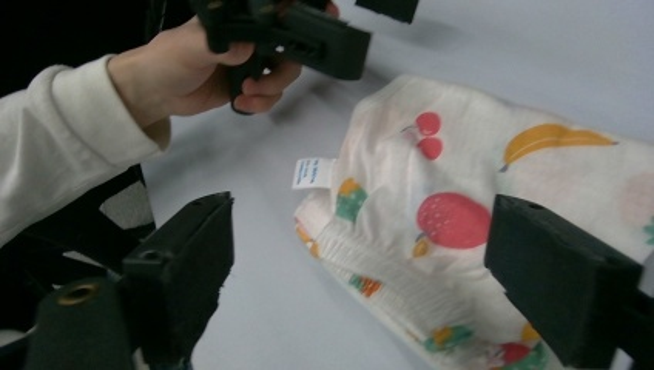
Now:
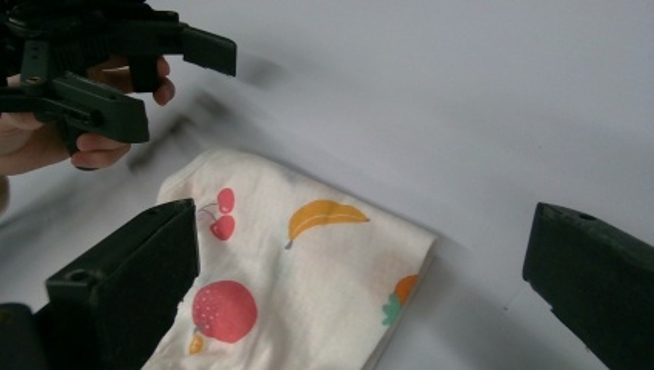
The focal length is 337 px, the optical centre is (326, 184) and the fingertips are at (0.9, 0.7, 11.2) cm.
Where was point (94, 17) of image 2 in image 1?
out of view
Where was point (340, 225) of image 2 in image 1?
[577, 148]
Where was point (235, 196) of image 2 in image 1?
[441, 119]
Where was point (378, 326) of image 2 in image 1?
[640, 245]
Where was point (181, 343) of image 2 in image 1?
[400, 247]
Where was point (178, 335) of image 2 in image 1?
[397, 240]
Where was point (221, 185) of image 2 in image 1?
[421, 110]
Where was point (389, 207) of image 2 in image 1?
[630, 135]
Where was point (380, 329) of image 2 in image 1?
[644, 248]
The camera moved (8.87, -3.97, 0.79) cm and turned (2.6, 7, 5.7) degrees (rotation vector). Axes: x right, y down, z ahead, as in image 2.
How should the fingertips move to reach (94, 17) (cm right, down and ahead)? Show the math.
Match in image 1: out of view, so can't triangulate
Depth ~ 20.6 cm
Right of the camera ~ -14.3 cm
Down from the camera ~ -10.4 cm
From the fingertips = (right, down, depth) - fingertips = (-14.3, -10.4, 20.6) - (0.9, 0.7, 11.2) = (-15.2, -11.1, 9.4) cm
Is that point where the fingertips would close? no
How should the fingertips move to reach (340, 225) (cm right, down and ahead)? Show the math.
Match in image 1: (577, 148)
Lens distortion: small
With the camera's turn undone = (577, 148) rotated by (-2.6, -7, -5.7) degrees = (514, 145)
Shift in x = 514 - 340 = 174 px
Pixels from centre = 514 - 326 = 188 px
Depth = (focal length * move right - pixels from centre * move ahead) / shift = (337 * 8.87 - 188 * 0.79) / 174 = (2989.19 - 148.52) / 174 = 2840.67 / 174 = 16.3 cm
Right of the camera = (x - centre x) * depth / focal length = (340 - 326) * 16.3 / 337 = 0.7 cm
Down from the camera = (y - centre y) * depth / focal length = (225 - 184) * 16.3 / 337 = 2.0 cm
From the fingertips = (right, down, depth) - fingertips = (0.7, 2.0, 16.3) - (0.9, 0.7, 11.2) = (-0.2, 1.3, 5.1) cm
Is that point where the fingertips would close? no
